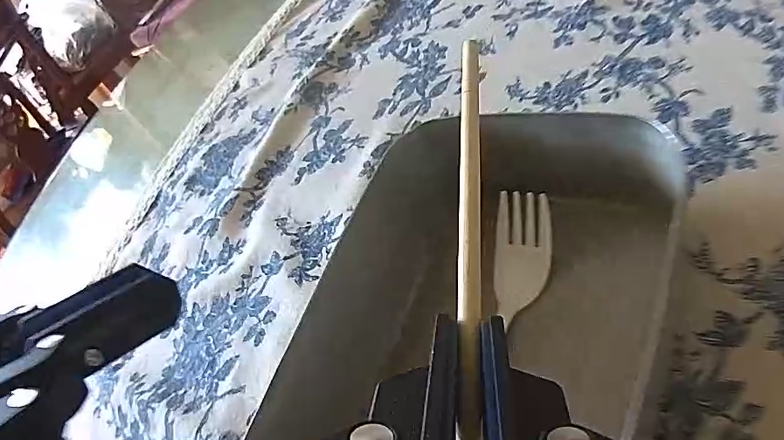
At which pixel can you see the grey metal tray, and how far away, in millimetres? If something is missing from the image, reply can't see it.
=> (385, 224), 222 millimetres
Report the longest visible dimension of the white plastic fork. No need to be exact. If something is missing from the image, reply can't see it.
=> 49 millimetres
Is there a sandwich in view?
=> nope
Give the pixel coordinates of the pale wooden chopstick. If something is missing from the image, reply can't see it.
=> (469, 172)
